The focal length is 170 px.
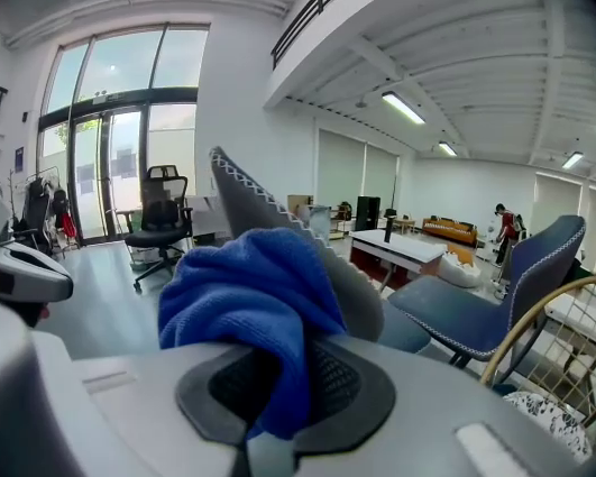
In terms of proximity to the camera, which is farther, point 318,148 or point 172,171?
point 318,148

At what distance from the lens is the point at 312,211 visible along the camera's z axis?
303.4 centimetres

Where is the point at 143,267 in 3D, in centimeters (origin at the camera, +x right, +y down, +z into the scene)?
(-167.0, 30.3, 141.8)

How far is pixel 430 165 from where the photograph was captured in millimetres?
4255

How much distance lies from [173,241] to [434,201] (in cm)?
619.7

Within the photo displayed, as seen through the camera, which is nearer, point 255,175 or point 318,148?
point 255,175

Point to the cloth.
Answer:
(249,287)

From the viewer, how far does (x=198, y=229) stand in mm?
2156

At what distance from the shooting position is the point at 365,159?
4.15 metres

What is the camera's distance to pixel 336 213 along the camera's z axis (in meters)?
3.99

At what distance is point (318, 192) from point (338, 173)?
74.4 cm

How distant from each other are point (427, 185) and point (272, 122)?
485.9 centimetres

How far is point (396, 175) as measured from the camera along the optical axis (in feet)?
15.75

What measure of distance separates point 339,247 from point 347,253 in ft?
0.97

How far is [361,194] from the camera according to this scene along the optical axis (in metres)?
4.40

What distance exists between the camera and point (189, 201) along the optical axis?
1.70 metres

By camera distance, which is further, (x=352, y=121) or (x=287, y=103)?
(x=352, y=121)

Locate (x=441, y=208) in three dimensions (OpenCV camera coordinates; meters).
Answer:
(4.307, -0.939, 4.190)
